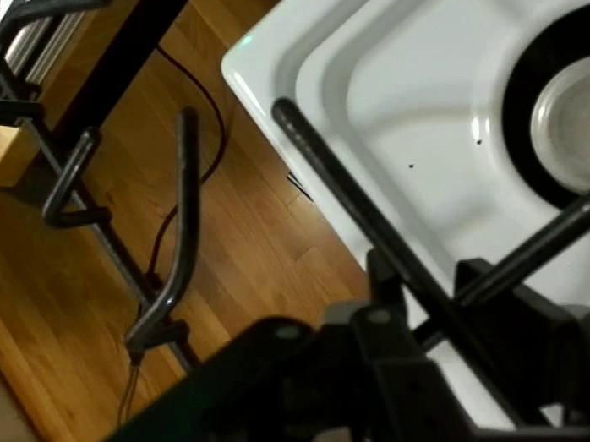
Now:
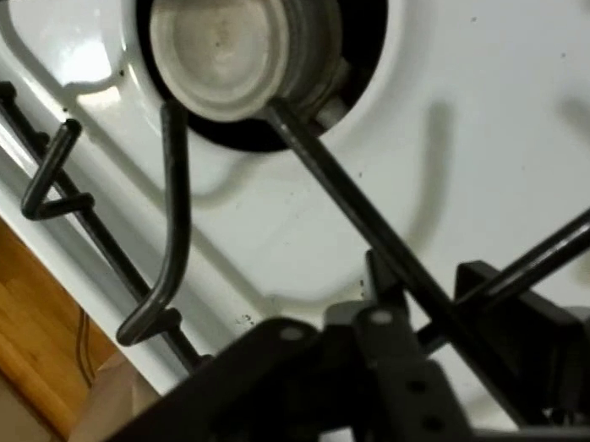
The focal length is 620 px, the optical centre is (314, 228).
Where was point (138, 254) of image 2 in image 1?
hidden
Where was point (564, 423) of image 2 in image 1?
on the gripper
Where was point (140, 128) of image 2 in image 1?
[483, 190]
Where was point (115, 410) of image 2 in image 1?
out of view
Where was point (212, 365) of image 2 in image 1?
on the gripper
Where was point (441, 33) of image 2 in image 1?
out of view
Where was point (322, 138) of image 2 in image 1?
out of view
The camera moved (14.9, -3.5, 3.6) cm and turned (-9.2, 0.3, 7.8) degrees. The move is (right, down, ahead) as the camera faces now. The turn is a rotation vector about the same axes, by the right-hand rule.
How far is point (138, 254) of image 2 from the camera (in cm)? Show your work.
Match in image 1: hidden, so can't triangulate
Estimated depth: about 27.0 cm
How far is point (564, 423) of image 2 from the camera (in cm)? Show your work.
Match in image 1: it moves with the camera, so can't triangulate
Estimated depth: about 9.7 cm
